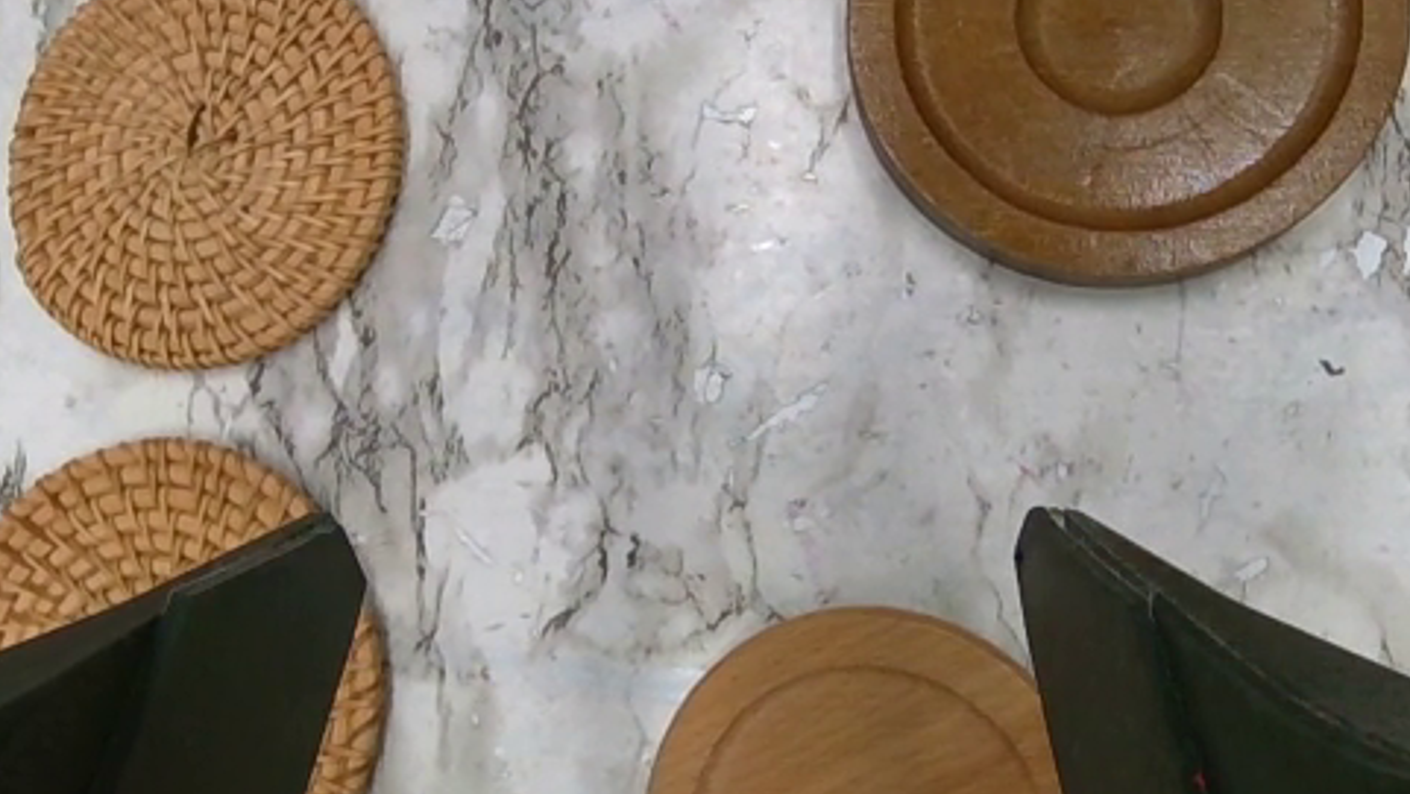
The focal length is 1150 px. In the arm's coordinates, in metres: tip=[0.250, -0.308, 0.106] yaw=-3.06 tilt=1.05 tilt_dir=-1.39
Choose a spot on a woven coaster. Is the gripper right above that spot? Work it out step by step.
Woven coaster: at (206, 177)
Where the gripper would land: (778, 556)
Gap right in the picture ≈ -0.127 m
Gap up in the picture ≈ 0.086 m
Picture right, in the arm's axes = (cos(yaw), sin(yaw)) = (cos(-3.06), sin(-3.06)) = (-0.997, -0.082)
Picture up, in the arm's axes = (-sin(yaw), cos(yaw)) = (0.082, -0.997)
Move = gap right · picture right + gap up · picture up = -0.127 · (-0.997, -0.082) + 0.086 · (0.082, -0.997) = (0.134, -0.075) m
Goal = tip + move = (0.250, -0.308) + (0.134, -0.075) = (0.384, -0.383) m
Length of the move = √(0.134² + (-0.075)²) = 0.154 m
Lined up (within 0.02 m)? 0.154 ≥ 0.02, so no
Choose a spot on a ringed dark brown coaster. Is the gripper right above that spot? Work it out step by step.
Ringed dark brown coaster: at (1130, 7)
Where the gripper would land: (778, 556)
Gap right in the picture ≈ 0.075 m
Gap up in the picture ≈ 0.109 m
Picture right, in the arm's axes = (cos(yaw), sin(yaw)) = (cos(-3.06), sin(-3.06)) = (-0.997, -0.082)
Picture up, in the arm's axes = (-sin(yaw), cos(yaw)) = (0.082, -0.997)
Move = gap right · picture right + gap up · picture up = 0.075 · (-0.997, -0.082) + 0.109 · (0.082, -0.997) = (-0.066, -0.115) m
Goal = tip + move = (0.250, -0.308) + (-0.066, -0.115) = (0.184, -0.423) m
Length of the move = √((-0.066)² + (-0.115)²) = 0.133 m
Lined up (within 0.02 m)? 0.133 ≥ 0.02, so no
